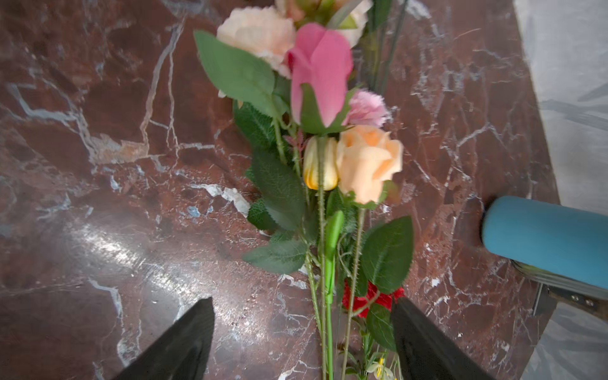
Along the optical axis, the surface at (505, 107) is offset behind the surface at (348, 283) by 11.8 cm.
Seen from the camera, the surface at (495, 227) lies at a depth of 34.9 cm.
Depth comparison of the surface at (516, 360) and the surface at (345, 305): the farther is the surface at (516, 360).
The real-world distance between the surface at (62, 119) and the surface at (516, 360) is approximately 94.2 cm.
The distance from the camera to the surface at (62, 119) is 14.0 cm.
